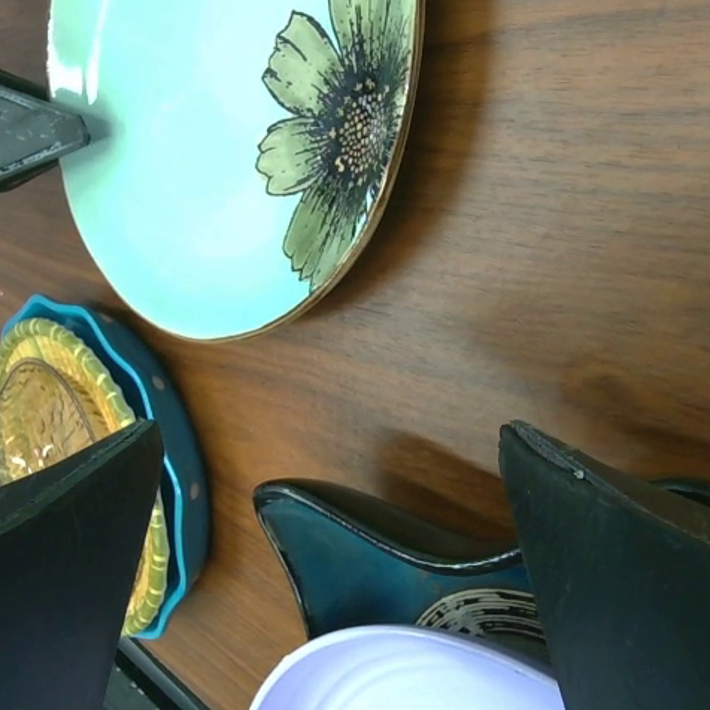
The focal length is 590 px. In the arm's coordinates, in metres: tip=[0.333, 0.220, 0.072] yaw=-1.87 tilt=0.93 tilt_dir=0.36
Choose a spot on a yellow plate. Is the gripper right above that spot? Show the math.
Yellow plate: at (44, 404)
Going straight down, the gripper lands at: (443, 388)
Gap right in the image ≈ -0.242 m
Gap up in the image ≈ -0.042 m
Image right, in the arm's axes = (cos(yaw), sin(yaw)) = (cos(-1.87), sin(-1.87)) = (-0.295, -0.956)
Image up, in the arm's axes = (-sin(yaw), cos(yaw)) = (0.956, -0.295)
Move = gap right · image right + gap up · image up = -0.242 · (-0.295, -0.956) + (-0.042) · (0.956, -0.295) = (0.031, 0.244) m
Goal = tip + move = (0.333, 0.220) + (0.031, 0.244) = (0.364, 0.464) m
Length of the move = √(0.031² + 0.244²) = 0.246 m
Lined up (within 0.02 m)? 0.246 ≥ 0.02, so no
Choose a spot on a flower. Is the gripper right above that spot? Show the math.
Flower: at (342, 91)
Going straight down, the gripper lands at: (443, 388)
Gap right in the image ≈ -0.031 m
Gap up in the image ≈ 0.094 m
Image right, in the arm's axes = (cos(yaw), sin(yaw)) = (cos(-1.87), sin(-1.87)) = (-0.295, -0.956)
Image up, in the arm's axes = (-sin(yaw), cos(yaw)) = (0.956, -0.295)
Move = gap right · image right + gap up · image up = -0.031 · (-0.295, -0.956) + 0.094 · (0.956, -0.295) = (0.099, 0.002) m
Goal = tip + move = (0.333, 0.220) + (0.099, 0.002) = (0.432, 0.222) m
Length of the move = √(0.099² + 0.002²) = 0.099 m
Lined up (within 0.02 m)? 0.099 ≥ 0.02, so no
